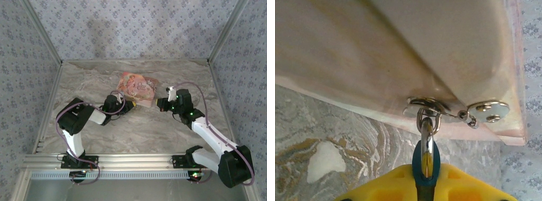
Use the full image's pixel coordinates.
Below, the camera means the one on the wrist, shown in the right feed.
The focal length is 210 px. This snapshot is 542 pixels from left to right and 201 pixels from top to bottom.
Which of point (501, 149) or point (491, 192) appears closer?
point (491, 192)

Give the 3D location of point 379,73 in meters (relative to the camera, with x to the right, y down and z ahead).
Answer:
(-0.009, -0.009, 0.067)

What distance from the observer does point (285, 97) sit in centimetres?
8.8

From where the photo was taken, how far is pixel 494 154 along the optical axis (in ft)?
1.651

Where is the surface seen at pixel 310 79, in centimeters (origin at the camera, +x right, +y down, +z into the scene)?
(-3.5, -0.7, 7.6)

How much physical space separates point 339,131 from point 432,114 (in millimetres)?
54

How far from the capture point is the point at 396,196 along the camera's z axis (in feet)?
0.234

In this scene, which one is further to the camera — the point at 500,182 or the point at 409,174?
the point at 500,182

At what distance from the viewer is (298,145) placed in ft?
0.301

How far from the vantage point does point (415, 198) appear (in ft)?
0.211

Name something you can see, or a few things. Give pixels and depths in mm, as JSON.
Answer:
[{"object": "padlock", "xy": [426, 164], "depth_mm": 77}]

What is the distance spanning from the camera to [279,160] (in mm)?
85

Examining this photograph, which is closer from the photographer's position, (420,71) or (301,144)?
(420,71)

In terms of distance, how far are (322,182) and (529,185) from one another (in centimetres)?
68.3

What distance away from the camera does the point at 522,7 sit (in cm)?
61.7

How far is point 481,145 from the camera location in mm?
392
